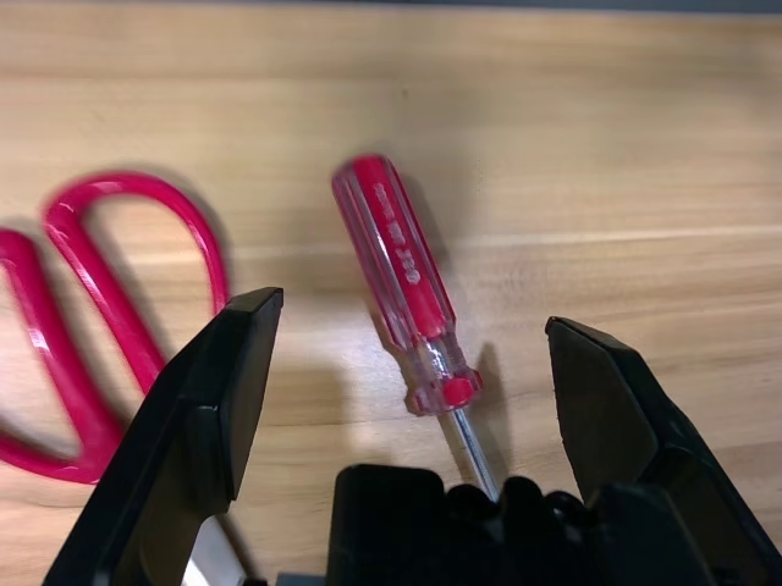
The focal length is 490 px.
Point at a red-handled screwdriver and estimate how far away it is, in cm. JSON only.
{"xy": [398, 249], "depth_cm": 14.9}
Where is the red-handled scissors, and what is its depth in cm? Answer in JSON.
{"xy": [104, 286], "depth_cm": 15.3}
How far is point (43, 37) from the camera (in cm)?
17.7
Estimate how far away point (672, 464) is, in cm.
7.7
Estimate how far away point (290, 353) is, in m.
0.158
